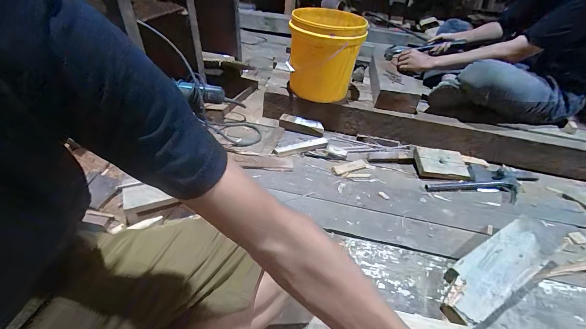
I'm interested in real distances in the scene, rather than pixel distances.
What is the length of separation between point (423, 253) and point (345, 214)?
21.7 centimetres

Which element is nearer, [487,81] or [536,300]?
[536,300]

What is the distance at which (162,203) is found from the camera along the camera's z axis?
2.086 feet

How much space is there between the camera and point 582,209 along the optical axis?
85.7cm

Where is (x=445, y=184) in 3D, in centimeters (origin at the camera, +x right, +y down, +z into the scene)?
(49.8, 6.6, 88.4)

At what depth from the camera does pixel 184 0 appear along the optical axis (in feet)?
2.843

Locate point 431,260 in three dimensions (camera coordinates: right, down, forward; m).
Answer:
(0.348, 0.241, 0.679)

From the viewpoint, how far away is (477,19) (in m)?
2.155

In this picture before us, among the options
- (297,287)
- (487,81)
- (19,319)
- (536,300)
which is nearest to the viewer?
(297,287)

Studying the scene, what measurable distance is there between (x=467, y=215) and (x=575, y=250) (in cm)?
27.4

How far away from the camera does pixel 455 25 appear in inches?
47.88

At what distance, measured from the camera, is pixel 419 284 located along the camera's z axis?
63.2 cm

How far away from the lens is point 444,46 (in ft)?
3.742

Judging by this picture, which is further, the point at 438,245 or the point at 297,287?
the point at 438,245

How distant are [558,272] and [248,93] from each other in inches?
48.86

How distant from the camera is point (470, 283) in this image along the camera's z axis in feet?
1.953

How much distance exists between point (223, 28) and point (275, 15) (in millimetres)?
853

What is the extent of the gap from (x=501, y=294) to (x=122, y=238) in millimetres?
740

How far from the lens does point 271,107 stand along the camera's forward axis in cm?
110.2

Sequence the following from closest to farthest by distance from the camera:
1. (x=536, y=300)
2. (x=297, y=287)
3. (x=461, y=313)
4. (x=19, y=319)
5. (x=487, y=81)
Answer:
(x=297, y=287)
(x=19, y=319)
(x=461, y=313)
(x=536, y=300)
(x=487, y=81)

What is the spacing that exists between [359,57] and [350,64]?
1.594 feet

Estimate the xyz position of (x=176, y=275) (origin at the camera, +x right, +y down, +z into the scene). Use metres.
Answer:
(-0.174, 0.166, 0.405)

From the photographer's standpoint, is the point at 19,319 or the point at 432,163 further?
the point at 432,163
